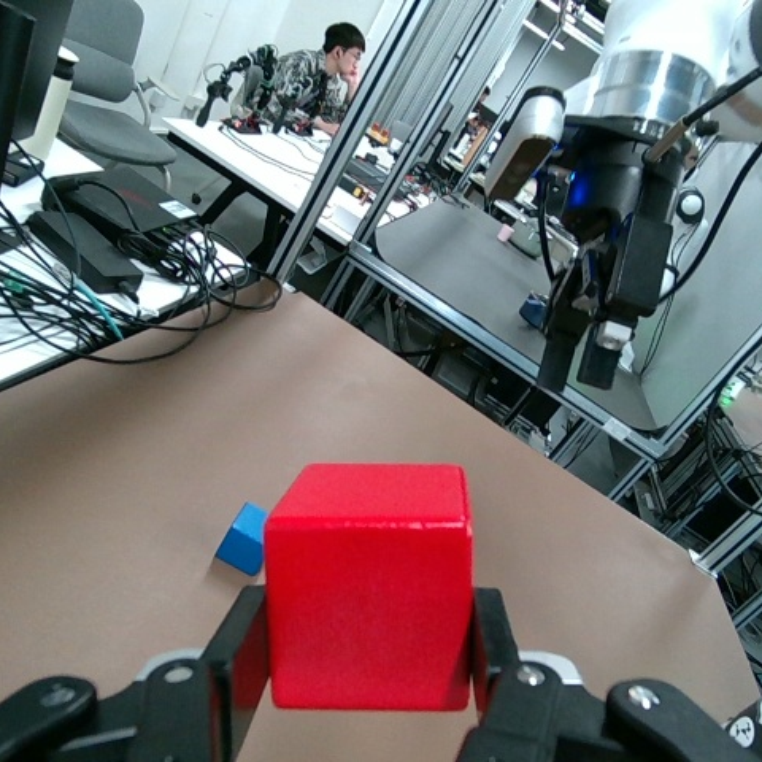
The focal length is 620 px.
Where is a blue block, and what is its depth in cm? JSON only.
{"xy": [238, 548], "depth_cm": 67.9}
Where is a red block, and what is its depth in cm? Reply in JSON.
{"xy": [369, 543], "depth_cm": 14.5}
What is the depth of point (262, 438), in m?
0.904
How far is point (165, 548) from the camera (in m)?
0.658
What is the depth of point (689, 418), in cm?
217.9
